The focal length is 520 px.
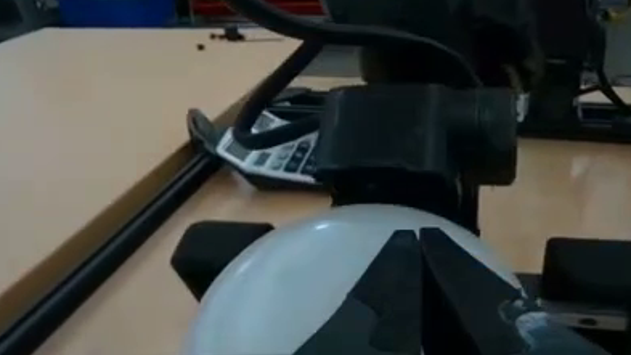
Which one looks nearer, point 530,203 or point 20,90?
point 530,203

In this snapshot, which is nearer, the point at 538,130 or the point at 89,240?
the point at 89,240

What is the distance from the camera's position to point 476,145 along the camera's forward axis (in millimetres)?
161

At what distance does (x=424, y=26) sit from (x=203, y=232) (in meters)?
0.122

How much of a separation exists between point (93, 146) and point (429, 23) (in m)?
0.562

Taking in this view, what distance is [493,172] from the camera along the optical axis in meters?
0.168

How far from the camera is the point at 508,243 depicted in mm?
424

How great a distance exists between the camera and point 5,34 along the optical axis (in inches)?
121.21

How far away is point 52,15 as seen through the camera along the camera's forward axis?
314.5 centimetres

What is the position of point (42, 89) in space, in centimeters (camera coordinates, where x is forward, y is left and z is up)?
(88.4, 43.7, 14.3)

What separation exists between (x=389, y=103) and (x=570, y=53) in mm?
424

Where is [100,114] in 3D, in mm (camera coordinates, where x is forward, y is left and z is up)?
(759, 298, 88)

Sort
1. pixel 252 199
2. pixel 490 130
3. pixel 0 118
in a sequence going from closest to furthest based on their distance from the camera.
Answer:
pixel 490 130, pixel 252 199, pixel 0 118

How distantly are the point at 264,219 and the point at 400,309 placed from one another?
0.430m

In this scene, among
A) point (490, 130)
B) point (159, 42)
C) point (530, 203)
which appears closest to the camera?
point (490, 130)

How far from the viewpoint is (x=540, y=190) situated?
0.486m

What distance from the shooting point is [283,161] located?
54.2 centimetres

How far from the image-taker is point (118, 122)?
729 millimetres

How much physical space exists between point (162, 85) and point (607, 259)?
2.547ft

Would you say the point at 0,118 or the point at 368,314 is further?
the point at 0,118

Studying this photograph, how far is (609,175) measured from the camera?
19.52 inches

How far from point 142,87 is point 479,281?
844 millimetres

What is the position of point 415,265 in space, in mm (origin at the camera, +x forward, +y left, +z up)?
(85, -17, -15)
